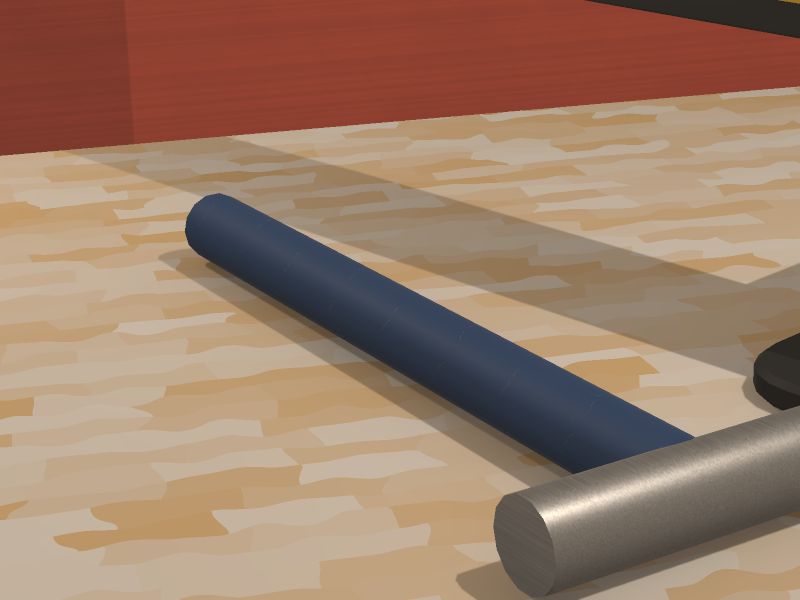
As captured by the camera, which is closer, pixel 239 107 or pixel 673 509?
pixel 673 509

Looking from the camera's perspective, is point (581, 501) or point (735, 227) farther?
point (735, 227)

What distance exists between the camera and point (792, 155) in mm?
854

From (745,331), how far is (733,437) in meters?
0.149

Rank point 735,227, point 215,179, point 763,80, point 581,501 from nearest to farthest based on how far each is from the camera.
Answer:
1. point 581,501
2. point 735,227
3. point 215,179
4. point 763,80

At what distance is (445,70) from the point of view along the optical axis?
38.69 inches

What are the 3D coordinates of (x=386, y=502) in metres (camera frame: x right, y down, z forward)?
(-0.004, 0.056, 0.542)

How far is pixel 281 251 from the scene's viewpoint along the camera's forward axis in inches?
26.60

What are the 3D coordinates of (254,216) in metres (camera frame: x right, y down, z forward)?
(-0.052, -0.030, 0.706)

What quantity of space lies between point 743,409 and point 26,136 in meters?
0.461

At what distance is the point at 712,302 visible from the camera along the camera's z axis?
26.96 inches

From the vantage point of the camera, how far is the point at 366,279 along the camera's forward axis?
639 mm

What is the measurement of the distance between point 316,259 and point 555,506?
0.665 ft

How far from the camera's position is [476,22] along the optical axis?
0.978m

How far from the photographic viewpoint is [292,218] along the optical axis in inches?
30.94

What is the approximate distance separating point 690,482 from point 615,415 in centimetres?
4.0

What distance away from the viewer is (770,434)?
51.7 cm
